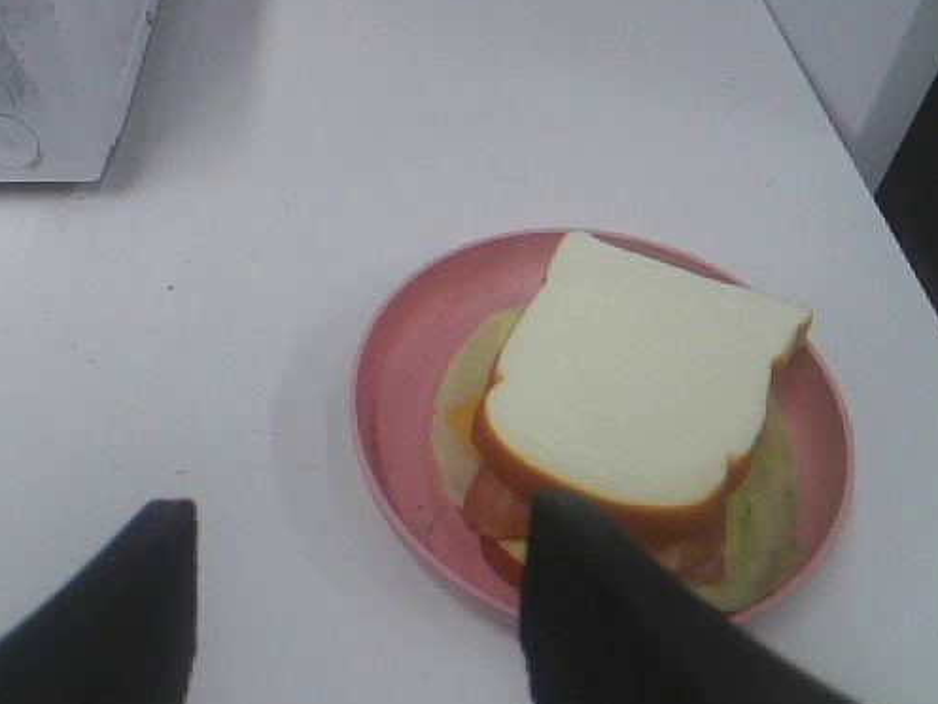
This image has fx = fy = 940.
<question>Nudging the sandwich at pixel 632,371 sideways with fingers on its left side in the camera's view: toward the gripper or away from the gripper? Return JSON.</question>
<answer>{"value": "away from the gripper"}</answer>
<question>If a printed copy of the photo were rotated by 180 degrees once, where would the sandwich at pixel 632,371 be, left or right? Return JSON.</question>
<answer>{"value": "left"}</answer>
